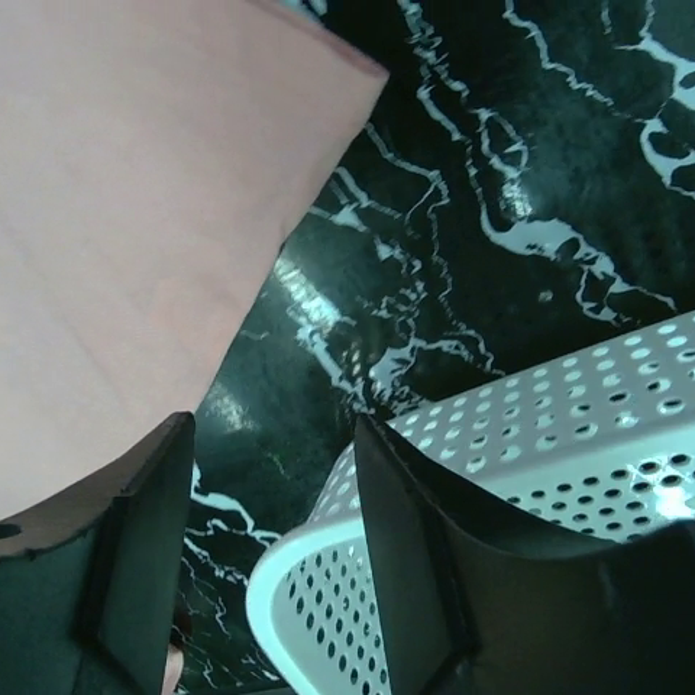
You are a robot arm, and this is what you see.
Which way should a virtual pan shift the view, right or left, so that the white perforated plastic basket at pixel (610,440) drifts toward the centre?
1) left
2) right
2)
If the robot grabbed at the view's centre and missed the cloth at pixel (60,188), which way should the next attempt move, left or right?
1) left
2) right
1)
